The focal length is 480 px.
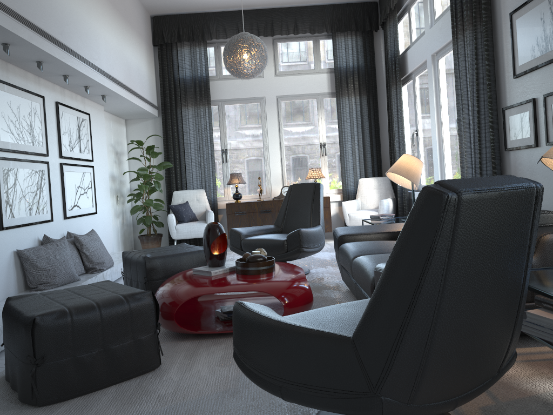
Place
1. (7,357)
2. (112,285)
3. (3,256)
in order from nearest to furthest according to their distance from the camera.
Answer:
(7,357), (112,285), (3,256)

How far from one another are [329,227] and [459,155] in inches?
86.9

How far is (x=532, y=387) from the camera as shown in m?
1.81

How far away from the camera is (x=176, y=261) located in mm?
3573

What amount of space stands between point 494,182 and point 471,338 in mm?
396

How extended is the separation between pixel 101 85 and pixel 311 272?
2.67m

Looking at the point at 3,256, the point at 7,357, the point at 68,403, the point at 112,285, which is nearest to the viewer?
the point at 68,403

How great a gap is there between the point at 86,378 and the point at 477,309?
1620mm

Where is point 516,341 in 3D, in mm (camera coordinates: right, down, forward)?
(696, 445, 1387)

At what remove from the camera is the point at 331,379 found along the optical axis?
49.2 inches

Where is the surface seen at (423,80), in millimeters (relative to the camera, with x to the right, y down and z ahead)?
(1716, -1259, 5581)

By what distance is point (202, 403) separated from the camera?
73.1 inches

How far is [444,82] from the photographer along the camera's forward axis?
16.2ft

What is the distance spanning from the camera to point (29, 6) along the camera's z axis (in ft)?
10.6

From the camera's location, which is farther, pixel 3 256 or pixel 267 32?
pixel 267 32

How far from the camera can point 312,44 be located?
6.88 metres

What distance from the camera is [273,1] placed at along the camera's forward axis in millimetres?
6534

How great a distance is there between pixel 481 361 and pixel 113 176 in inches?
221

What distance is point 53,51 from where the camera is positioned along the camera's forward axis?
3.54m

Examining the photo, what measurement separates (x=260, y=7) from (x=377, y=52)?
1.79m

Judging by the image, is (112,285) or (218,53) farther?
(218,53)

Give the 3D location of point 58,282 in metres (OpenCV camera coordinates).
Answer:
(-1.67, 0.72, 3.67)

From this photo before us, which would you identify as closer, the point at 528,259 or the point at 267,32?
the point at 528,259
